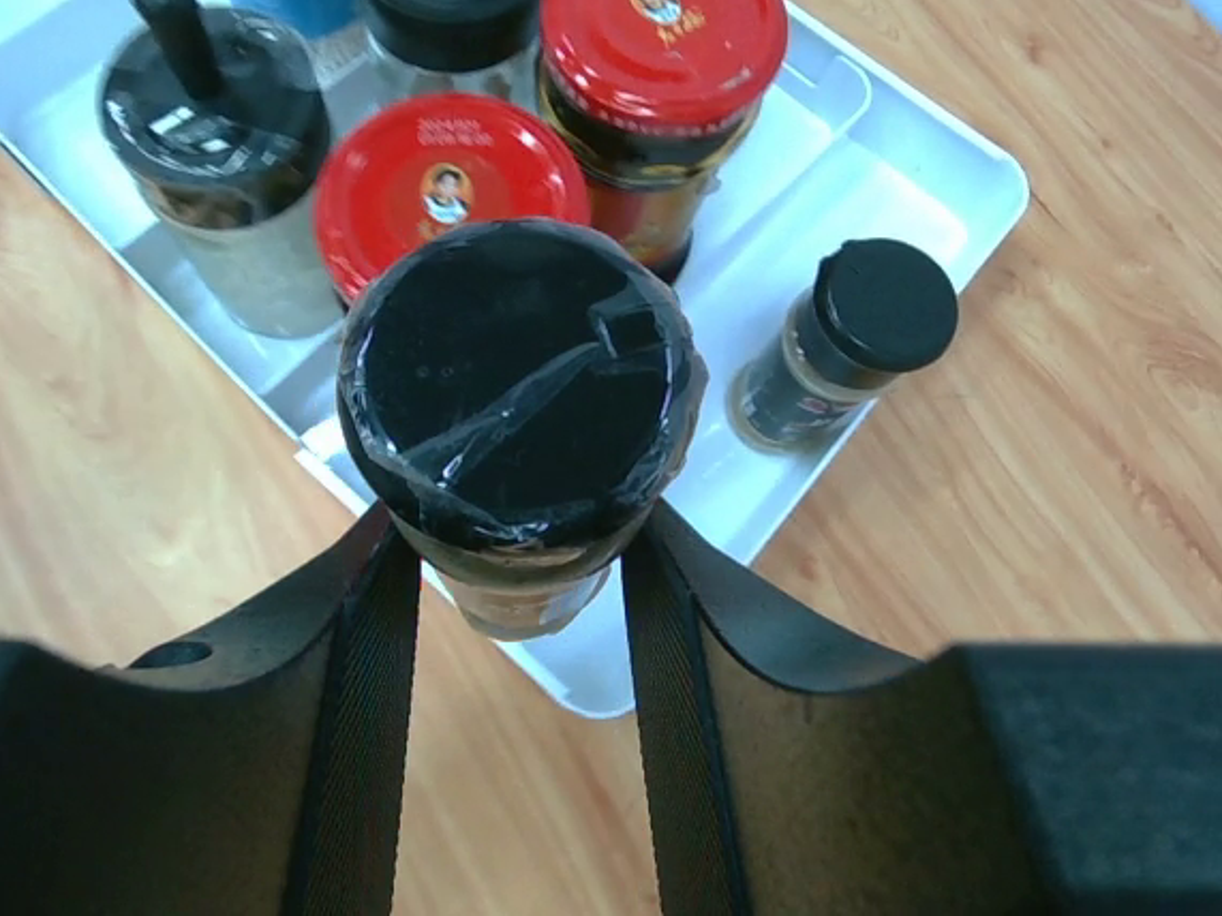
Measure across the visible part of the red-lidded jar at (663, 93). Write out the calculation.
True size: about 6.0 cm
Opposite edges: (541, 34), (743, 133)
Size in the image = sqrt((743 - 541)^2 + (133 - 34)^2) = 225 px
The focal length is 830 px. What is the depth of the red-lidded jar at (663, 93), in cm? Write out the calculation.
Depth = focal length * true size / size in the image = 830 * 6.0 / 225 = 22.1 cm
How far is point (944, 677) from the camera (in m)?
0.035
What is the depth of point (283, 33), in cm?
23.9
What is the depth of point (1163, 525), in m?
0.324
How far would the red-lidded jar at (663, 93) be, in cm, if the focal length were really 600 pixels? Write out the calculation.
Depth = focal length * true size / size in the image = 600 * 6.0 / 225 = 16.0 cm
